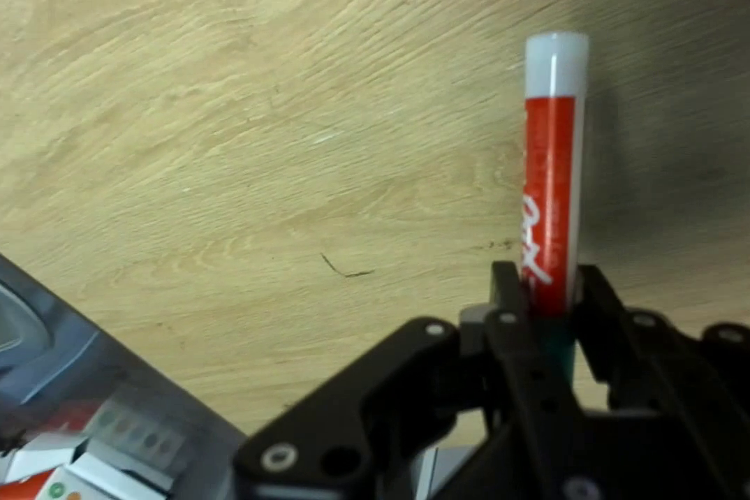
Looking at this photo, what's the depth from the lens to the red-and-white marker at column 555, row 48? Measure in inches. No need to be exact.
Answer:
5
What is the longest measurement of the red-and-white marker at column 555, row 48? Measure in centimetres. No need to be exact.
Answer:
8
